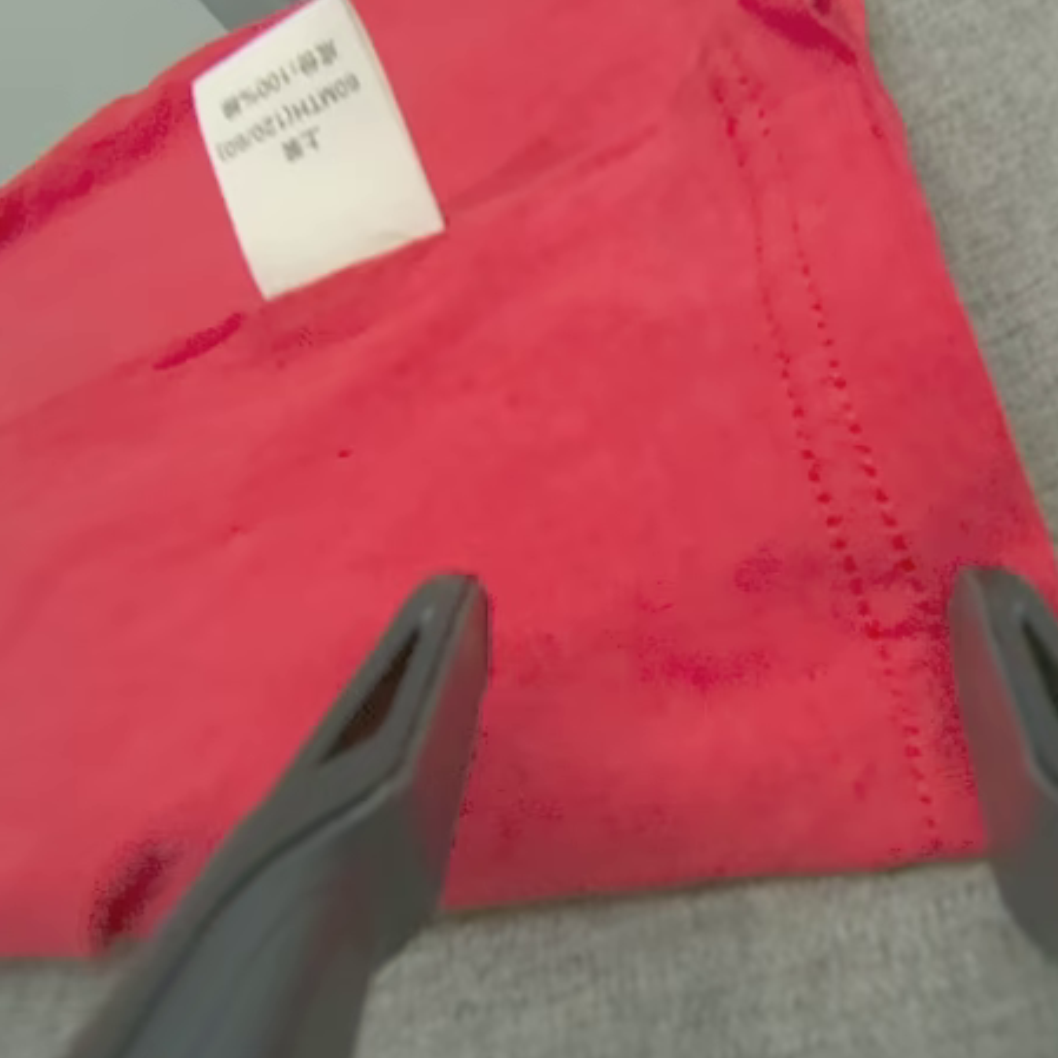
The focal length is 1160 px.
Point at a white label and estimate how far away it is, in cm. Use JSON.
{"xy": [321, 144], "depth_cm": 15.5}
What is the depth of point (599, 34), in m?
0.178
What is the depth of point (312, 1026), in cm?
7.0
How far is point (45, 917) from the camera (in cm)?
13.4
